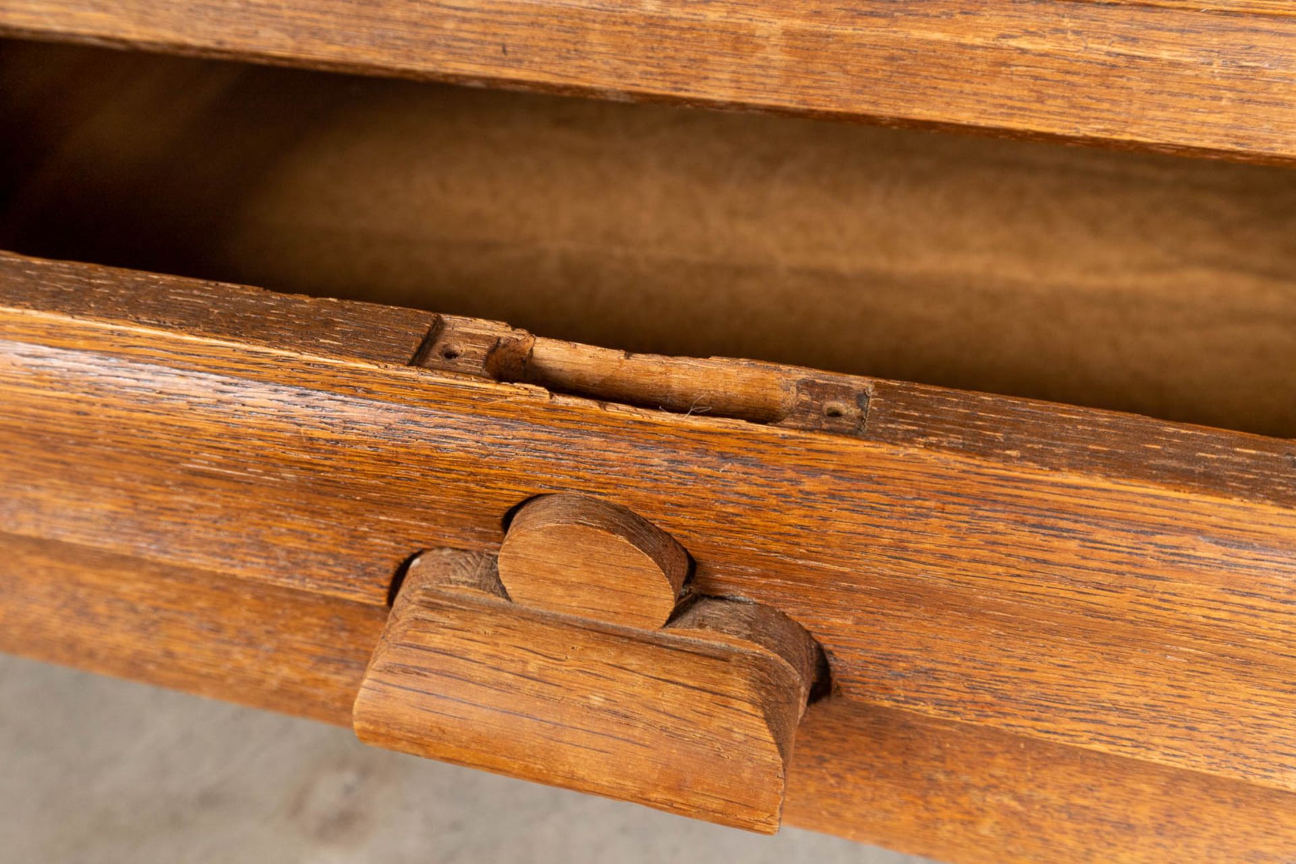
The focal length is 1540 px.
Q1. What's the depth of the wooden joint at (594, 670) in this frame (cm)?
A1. 33.2 cm.

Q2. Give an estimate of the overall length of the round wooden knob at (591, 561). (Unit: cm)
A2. 3.9 cm.

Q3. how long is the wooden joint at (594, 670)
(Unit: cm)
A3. 9.1 cm.

